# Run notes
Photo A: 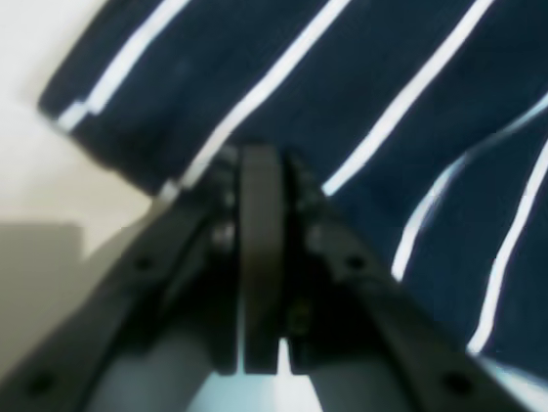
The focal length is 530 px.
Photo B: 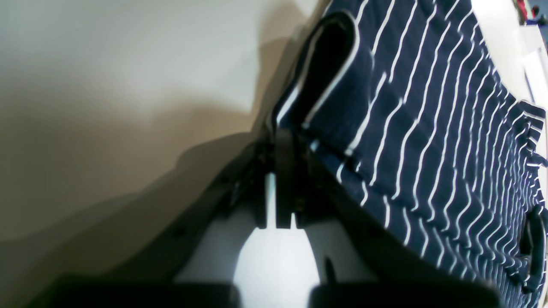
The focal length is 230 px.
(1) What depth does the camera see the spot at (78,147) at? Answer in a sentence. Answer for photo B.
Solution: The z-distance from the camera to the spot at (78,147) is 0.082 m.
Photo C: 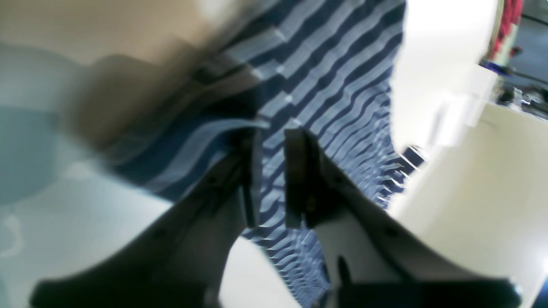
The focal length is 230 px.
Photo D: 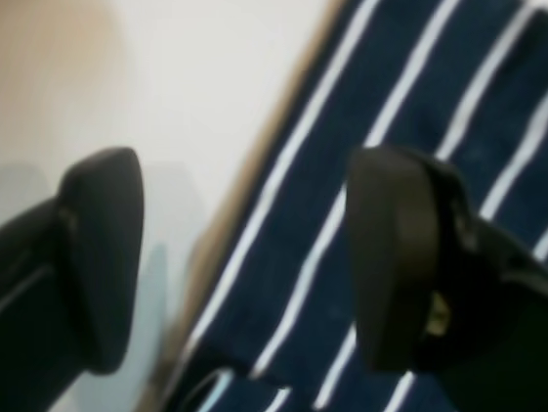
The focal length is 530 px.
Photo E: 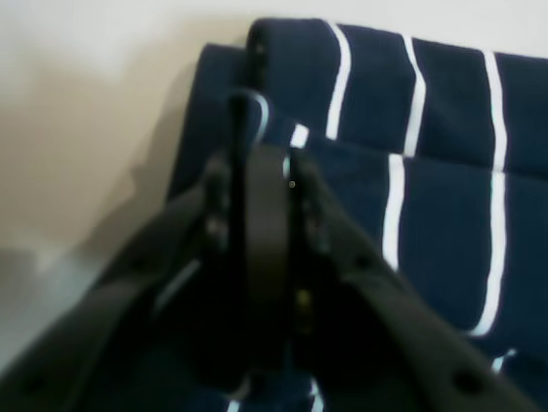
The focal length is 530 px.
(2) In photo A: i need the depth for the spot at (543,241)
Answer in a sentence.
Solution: Measured from the camera, the spot at (543,241) is 0.162 m away.
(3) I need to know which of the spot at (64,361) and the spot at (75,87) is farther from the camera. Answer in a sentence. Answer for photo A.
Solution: Between the spot at (64,361) and the spot at (75,87), the more distant from the lens is the spot at (75,87).
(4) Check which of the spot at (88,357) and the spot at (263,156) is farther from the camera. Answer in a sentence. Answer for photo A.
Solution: Out of the spot at (88,357) and the spot at (263,156), the one further from the camera is the spot at (263,156).
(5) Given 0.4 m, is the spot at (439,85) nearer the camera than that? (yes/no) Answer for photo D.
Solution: Yes.
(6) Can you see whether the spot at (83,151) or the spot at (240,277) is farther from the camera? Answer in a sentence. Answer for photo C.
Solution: Looking at the spot at (83,151) and the spot at (240,277), the one further back is the spot at (240,277).
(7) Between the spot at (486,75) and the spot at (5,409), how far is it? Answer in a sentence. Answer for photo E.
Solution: The distance from the spot at (5,409) to the spot at (486,75) is 0.149 m.
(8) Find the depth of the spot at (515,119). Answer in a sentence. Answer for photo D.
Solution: The distance between the lens and the spot at (515,119) is 0.203 m.
